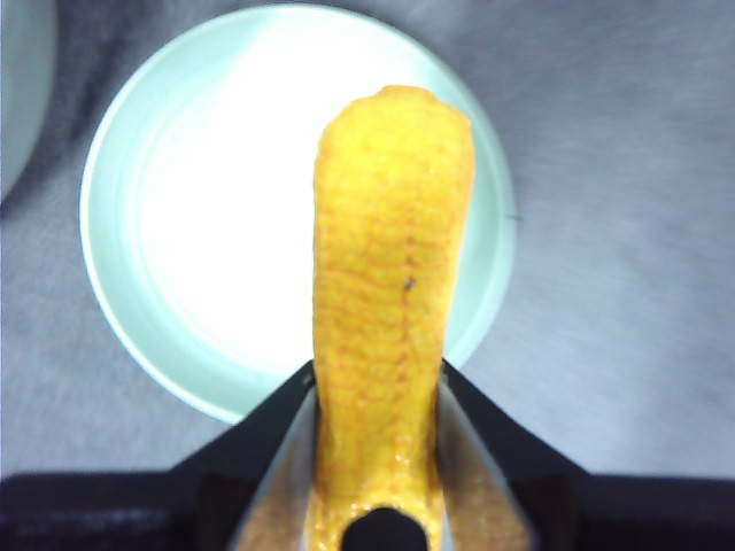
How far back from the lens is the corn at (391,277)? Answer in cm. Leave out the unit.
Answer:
10.7
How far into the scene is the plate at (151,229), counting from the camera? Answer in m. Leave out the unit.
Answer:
0.254
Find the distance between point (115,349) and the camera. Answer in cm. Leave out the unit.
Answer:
27.2
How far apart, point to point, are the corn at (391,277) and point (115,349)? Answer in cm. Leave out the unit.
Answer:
22.0
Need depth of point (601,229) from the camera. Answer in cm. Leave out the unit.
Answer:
28.6
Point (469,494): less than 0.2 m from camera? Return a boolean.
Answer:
True
